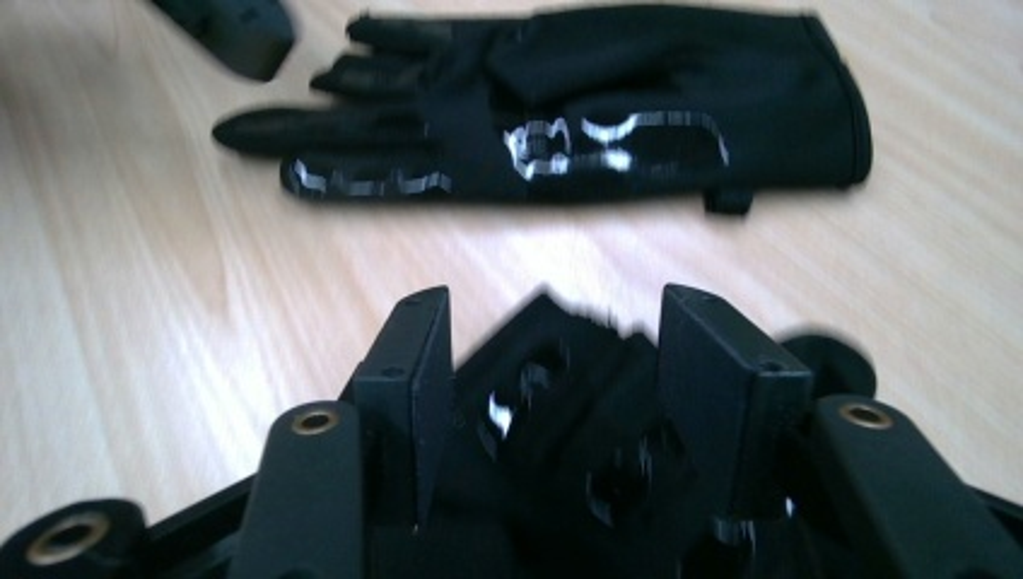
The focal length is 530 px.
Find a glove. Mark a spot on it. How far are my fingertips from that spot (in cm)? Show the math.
Where the fingertips would meet: at (552, 319), depth ≈ 11.2 cm
Glove: at (611, 102), depth ≈ 17.7 cm
Forward = object depth - fingertip depth = 17.7 - 11.2 = 6.5 cm
Right of the fingertips ≈ 2.5 cm
Down from the fingertips ≈ -6.9 cm
Distance = √(forward² + right² + down²) = √(6.5² + 2.5² + (-6.9)²) = 9.8 cm
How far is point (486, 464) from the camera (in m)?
0.120
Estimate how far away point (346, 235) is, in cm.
17.0
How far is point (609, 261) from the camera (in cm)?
16.3
